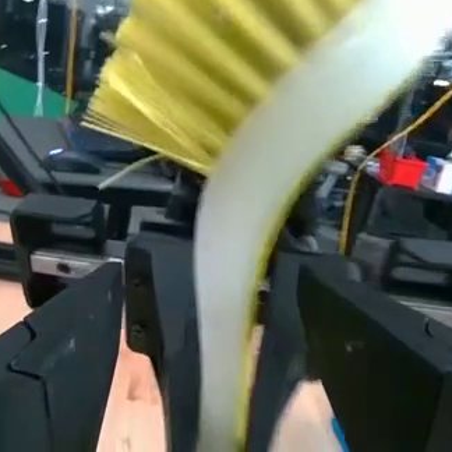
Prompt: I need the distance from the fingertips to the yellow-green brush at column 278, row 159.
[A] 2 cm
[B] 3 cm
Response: [B]

